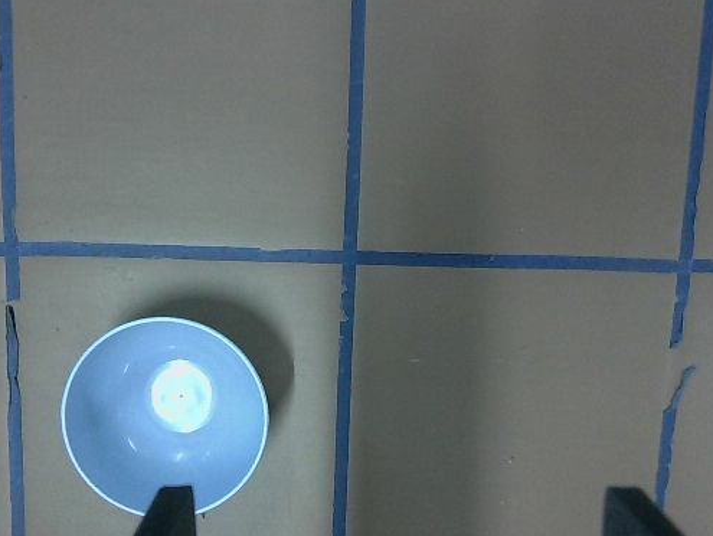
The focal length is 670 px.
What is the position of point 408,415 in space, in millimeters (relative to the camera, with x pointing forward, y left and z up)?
(496, -38, -110)

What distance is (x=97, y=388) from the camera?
17.83 inches

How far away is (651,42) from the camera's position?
477 millimetres

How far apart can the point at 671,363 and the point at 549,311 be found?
0.099 meters

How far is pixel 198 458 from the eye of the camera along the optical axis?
477 mm

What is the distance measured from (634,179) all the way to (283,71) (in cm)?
25.8

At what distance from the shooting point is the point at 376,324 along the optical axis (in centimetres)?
48.8

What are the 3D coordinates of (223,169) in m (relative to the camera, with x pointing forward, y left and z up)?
(0.471, 0.094, 0.070)

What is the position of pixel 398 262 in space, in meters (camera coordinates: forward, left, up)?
(0.483, -0.030, 0.004)

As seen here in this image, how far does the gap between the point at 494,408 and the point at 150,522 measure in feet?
1.310

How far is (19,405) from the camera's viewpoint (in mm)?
482

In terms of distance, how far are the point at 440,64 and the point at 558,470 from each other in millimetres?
309

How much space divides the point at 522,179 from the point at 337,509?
27.9cm

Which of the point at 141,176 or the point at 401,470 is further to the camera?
the point at 401,470

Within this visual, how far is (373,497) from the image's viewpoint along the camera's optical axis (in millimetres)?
501

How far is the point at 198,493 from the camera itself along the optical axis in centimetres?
45.6

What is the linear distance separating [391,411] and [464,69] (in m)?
0.249

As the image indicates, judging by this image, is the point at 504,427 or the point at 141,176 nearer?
the point at 141,176

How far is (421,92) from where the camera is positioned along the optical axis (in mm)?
472

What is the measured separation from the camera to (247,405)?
18.38 inches
